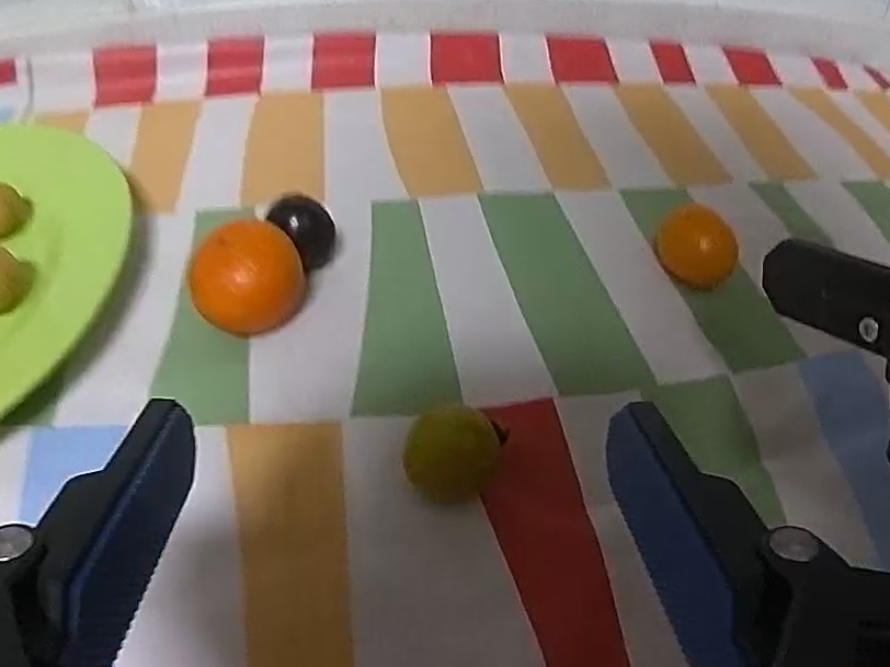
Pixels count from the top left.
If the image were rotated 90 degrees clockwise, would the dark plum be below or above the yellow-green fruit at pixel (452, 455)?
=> above
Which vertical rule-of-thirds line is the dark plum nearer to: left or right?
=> left
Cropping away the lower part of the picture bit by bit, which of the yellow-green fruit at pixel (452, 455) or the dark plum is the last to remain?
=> the dark plum
